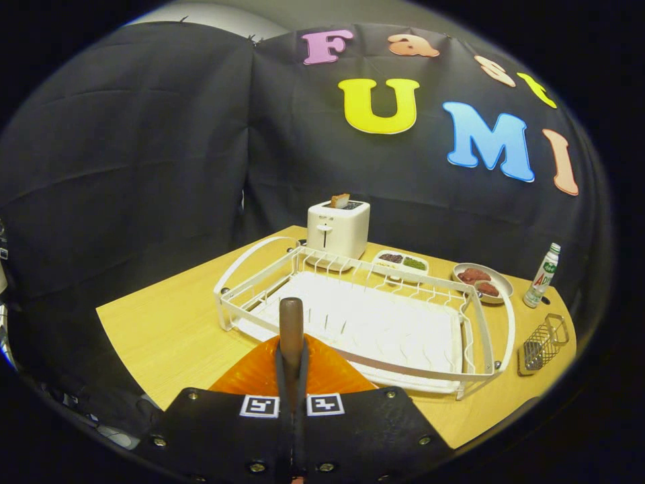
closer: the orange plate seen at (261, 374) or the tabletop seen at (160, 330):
the orange plate
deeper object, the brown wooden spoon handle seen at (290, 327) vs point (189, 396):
the brown wooden spoon handle seen at (290, 327)
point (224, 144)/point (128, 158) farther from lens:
point (224, 144)
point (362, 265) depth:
0.442 m
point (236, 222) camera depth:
0.984 m
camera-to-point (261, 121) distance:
0.868 m
